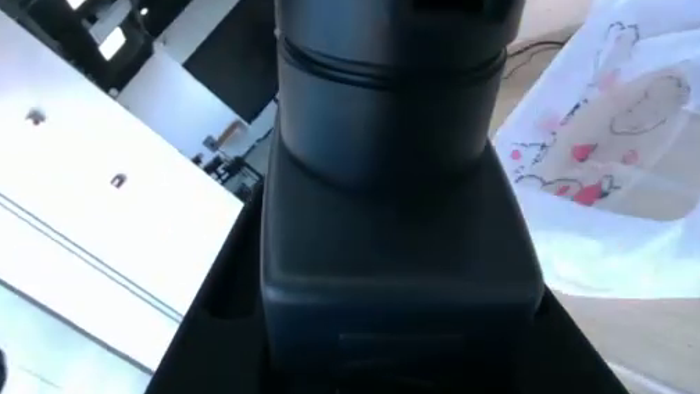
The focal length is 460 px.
What distance separates the point at (x=524, y=122) from the camera? I need it in metres.
Answer: About 0.484 m.
Not the pixel distance, the real one: how far is the point at (x=599, y=337) from the point at (x=653, y=97)? I need it in metres.
Answer: I'd say 0.285 m.
What is the distance between the camera and the point at (x=240, y=373)? I need it in metres.
Answer: Looks like 0.068 m.
I'd like to know the distance between the point at (x=331, y=20) and the point at (x=439, y=268). I need it in metres.
Answer: About 0.037 m, straight-line.
